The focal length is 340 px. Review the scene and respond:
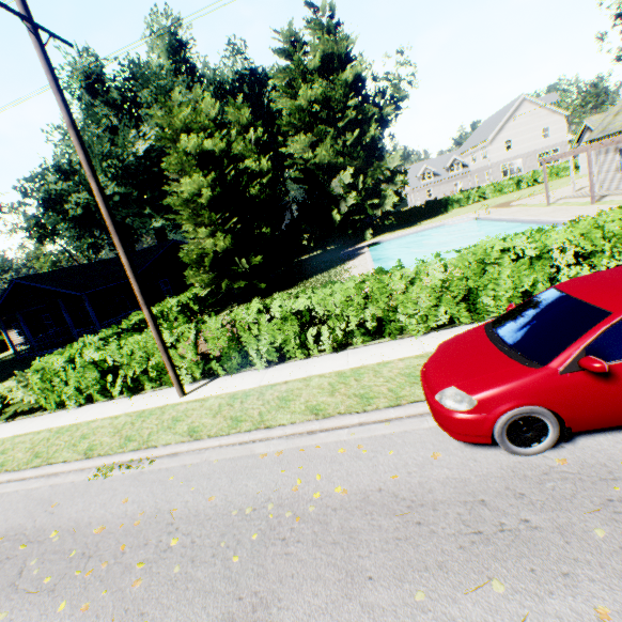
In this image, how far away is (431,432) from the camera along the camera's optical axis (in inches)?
207

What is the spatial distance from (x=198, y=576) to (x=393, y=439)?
10.3ft

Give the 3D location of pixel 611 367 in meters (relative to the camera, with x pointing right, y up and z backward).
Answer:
(3.34, -0.63, -3.93)

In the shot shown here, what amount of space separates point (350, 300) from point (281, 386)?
2704 millimetres

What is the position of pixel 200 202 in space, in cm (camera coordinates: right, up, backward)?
(-644, 627, -1964)

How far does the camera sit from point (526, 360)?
14.3ft

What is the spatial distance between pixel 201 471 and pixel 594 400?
18.8 ft

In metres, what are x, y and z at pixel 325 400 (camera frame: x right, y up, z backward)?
(0.28, -1.78, -6.81)

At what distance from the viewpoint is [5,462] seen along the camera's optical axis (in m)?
8.17

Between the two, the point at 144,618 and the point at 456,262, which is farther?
the point at 456,262

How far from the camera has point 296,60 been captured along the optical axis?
114 feet

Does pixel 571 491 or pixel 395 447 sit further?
pixel 395 447

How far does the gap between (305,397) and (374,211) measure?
113 feet

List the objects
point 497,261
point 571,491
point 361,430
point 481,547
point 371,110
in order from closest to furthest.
point 481,547 < point 571,491 < point 361,430 < point 497,261 < point 371,110

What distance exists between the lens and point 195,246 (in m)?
20.5

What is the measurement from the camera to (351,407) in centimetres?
630

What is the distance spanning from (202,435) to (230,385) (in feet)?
7.30

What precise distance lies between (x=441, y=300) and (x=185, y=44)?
37783 millimetres

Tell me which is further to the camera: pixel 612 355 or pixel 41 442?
pixel 41 442

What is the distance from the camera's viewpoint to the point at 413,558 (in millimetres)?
3477

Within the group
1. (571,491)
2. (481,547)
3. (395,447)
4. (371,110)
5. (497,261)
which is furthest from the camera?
(371,110)

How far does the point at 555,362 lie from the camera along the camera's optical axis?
4077 millimetres

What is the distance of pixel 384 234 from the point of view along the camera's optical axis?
40.7 metres
